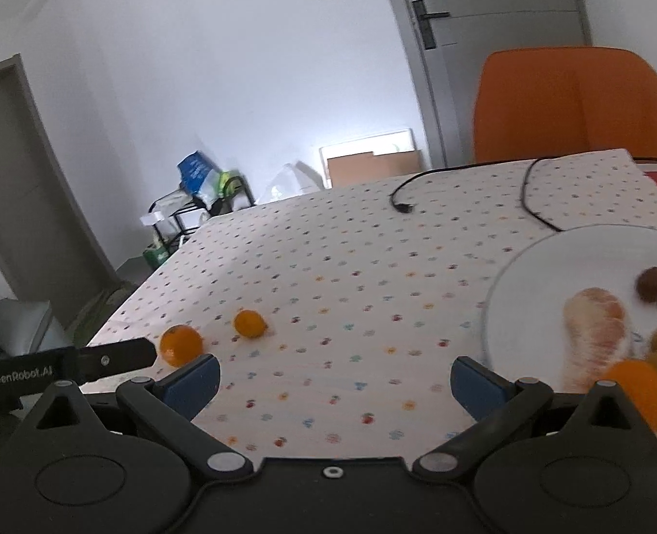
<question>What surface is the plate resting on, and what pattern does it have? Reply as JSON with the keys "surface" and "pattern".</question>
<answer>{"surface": "table with a pale covering", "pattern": "small multicoloured spots"}</answer>
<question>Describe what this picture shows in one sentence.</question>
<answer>A black gripper with blue pads faces a table with a spotted covering, which holds small orange fruits, a black cable and a white plate of food, with an orange chair and doors in the background.</answer>
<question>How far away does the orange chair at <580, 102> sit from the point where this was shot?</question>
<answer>518 mm</answer>
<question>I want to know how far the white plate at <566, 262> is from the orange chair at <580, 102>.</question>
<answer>537 mm</answer>
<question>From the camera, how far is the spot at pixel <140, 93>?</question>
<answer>1784 mm</answer>
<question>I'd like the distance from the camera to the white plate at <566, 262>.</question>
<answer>218 mm</answer>
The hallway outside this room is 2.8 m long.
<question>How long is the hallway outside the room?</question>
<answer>2.8 m</answer>
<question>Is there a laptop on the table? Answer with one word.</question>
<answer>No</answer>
